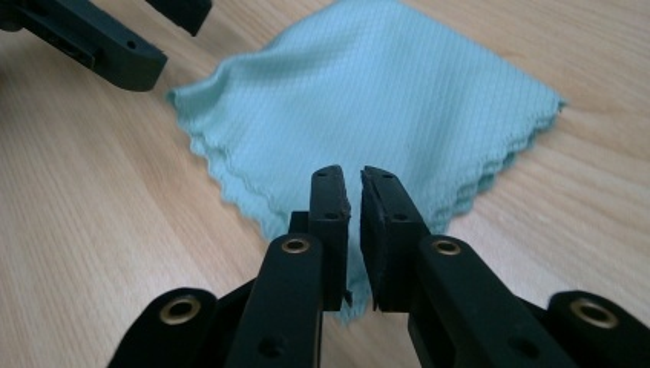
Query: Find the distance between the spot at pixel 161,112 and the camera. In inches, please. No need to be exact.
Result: 7
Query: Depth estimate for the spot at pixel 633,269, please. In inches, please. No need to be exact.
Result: 4
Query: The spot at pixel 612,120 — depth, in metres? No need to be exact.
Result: 0.14
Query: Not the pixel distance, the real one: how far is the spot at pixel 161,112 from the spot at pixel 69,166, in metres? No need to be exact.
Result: 0.05
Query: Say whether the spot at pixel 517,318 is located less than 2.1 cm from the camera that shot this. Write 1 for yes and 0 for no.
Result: 0
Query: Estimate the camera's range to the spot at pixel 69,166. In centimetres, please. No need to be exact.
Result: 16
